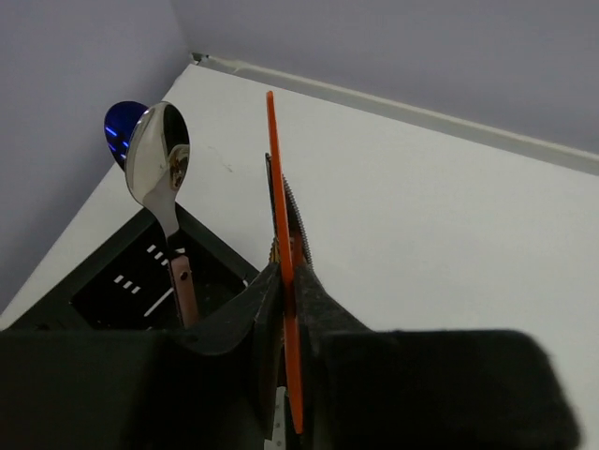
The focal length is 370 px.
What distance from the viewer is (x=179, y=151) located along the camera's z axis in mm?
212

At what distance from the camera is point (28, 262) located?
38.6 cm

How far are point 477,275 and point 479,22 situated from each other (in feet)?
0.775

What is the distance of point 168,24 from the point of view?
465 millimetres

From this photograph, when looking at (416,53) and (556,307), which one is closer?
(556,307)

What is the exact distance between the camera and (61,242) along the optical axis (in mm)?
377

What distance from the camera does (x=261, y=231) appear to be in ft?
1.219

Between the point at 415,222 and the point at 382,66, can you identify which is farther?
the point at 382,66

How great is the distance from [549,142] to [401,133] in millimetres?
171

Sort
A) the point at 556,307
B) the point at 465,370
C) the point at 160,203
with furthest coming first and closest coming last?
the point at 556,307 > the point at 160,203 > the point at 465,370

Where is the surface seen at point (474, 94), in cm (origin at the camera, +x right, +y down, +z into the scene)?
(19.4, -15.2, 40.7)

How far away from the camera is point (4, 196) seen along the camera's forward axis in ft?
1.120

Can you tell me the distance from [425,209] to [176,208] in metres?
0.251

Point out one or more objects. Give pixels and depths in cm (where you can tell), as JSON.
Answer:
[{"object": "silver spoon", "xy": [157, 164], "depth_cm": 20.4}, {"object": "black caddy", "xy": [104, 292], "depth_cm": 23.3}, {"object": "pink handle", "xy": [182, 292], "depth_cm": 24.3}, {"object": "blue spoon", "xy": [120, 127], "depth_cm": 20.8}, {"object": "orange stick", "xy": [279, 197]}]

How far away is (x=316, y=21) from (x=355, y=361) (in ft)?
1.459

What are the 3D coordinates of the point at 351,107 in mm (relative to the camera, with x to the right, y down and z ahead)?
(61, -151, 449)

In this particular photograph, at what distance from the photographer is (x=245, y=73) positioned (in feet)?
1.609

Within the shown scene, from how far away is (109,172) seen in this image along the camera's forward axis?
41.4 centimetres
